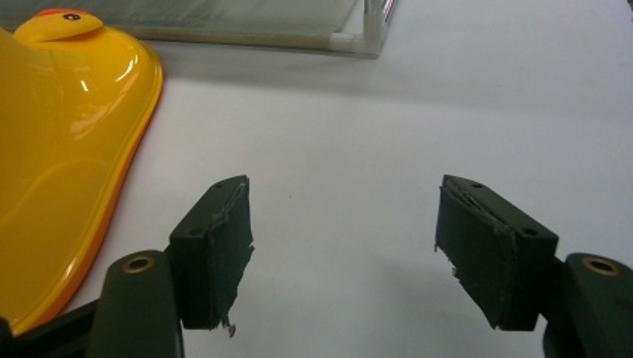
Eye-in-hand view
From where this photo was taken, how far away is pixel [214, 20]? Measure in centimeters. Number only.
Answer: 26.7
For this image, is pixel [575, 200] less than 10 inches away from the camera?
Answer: yes
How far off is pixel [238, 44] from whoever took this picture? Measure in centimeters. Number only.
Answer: 24.1
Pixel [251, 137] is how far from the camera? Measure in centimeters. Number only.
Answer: 18.3
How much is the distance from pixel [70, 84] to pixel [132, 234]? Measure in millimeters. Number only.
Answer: 94
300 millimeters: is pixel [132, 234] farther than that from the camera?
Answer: no
